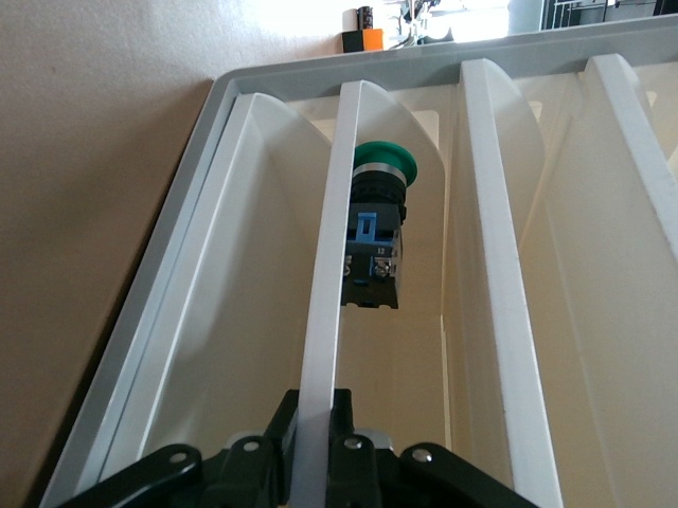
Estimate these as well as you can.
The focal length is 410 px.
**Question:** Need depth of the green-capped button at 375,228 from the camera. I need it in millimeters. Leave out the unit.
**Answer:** 188

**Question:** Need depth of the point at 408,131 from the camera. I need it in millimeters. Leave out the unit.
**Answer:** 253

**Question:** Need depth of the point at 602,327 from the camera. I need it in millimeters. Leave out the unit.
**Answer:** 210

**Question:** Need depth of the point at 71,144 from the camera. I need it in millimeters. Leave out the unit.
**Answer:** 150

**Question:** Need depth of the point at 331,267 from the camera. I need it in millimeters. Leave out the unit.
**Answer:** 172

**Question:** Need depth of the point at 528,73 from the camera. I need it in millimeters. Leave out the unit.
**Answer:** 229

